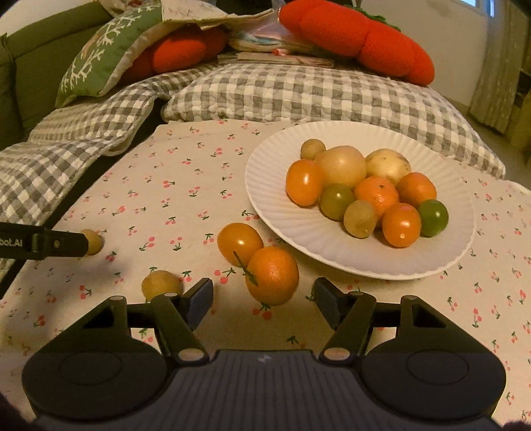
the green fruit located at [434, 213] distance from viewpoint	15 cm
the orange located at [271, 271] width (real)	3 cm
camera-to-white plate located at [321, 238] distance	17 cm
